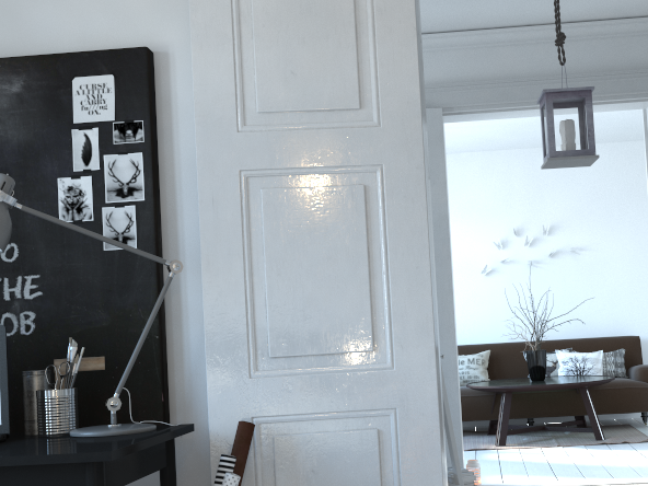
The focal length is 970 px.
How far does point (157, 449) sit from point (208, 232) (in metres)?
0.63

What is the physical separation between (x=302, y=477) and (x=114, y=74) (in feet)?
4.43

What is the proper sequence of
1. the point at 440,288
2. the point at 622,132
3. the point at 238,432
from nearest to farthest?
1. the point at 238,432
2. the point at 440,288
3. the point at 622,132

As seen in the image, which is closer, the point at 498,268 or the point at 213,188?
the point at 213,188

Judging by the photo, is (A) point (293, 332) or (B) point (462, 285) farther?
(B) point (462, 285)

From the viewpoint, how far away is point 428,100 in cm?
598

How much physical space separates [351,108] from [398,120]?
144 millimetres

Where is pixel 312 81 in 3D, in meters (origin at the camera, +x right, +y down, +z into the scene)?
(-0.03, -0.48, 2.90)

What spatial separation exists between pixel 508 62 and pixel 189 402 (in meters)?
3.72

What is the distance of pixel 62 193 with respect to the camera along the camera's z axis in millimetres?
3059

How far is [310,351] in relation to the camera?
2.82 m

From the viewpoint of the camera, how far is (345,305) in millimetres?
2837

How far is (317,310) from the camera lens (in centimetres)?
284

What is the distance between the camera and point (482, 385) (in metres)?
8.19

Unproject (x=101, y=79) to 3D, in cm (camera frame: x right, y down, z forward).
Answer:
(-68, -50, 307)

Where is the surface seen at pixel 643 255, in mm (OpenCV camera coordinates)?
(3221, 123, 9581)

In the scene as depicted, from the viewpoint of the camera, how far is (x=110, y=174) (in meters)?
3.04

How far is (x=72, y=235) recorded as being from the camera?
3043 millimetres

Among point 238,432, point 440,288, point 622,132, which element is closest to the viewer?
point 238,432

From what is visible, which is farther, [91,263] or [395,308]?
[91,263]

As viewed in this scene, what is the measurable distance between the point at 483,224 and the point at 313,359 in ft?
23.8

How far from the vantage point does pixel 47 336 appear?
3.03 meters

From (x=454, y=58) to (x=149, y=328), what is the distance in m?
3.75
